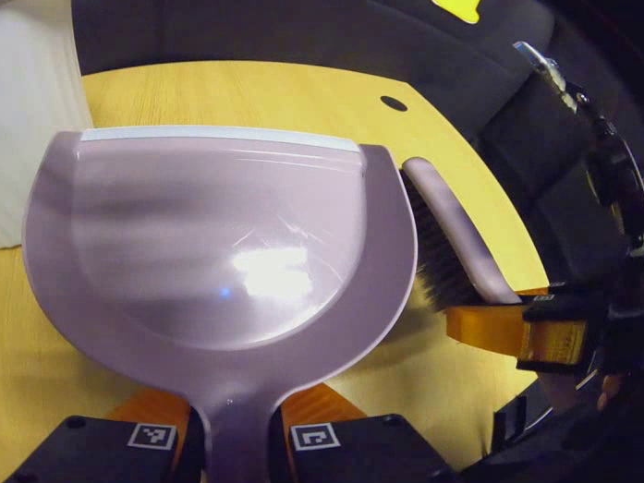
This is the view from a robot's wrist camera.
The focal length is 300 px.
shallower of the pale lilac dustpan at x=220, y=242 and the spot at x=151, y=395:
spot at x=151, y=395
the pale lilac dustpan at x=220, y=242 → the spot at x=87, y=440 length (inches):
4.8
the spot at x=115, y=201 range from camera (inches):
5.1
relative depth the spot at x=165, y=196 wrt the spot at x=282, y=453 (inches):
2.9
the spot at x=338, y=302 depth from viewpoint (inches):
6.2
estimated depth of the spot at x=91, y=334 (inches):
3.5
